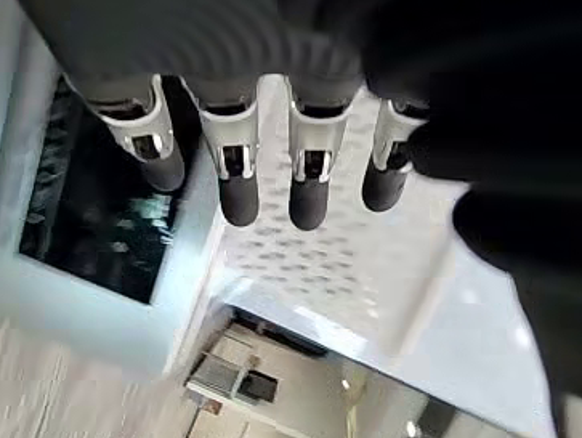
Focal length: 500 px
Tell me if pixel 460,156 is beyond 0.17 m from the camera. No.
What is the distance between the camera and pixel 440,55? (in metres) Close to 0.068 m.
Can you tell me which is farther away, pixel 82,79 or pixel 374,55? Pixel 82,79 is the farther one.
